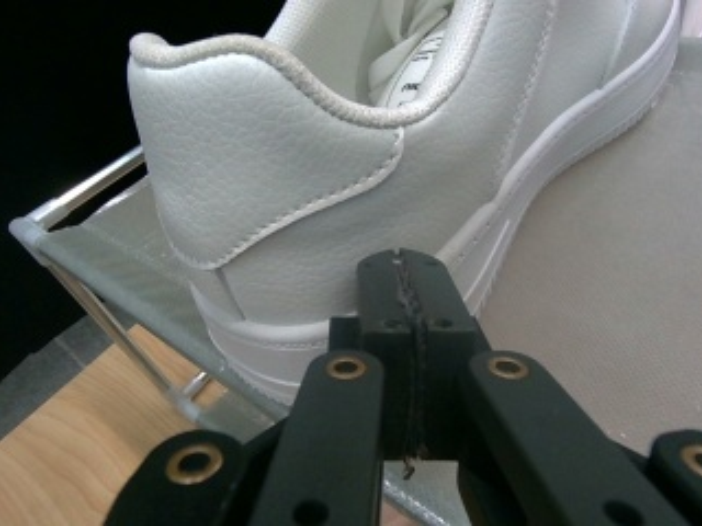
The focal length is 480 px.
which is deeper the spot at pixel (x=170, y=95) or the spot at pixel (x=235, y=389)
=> spot at pixel (x=235, y=389)
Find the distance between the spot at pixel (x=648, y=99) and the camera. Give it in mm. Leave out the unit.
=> 202
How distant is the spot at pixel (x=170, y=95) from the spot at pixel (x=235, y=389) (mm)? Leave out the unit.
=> 86
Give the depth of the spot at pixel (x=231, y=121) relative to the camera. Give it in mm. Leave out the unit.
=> 88
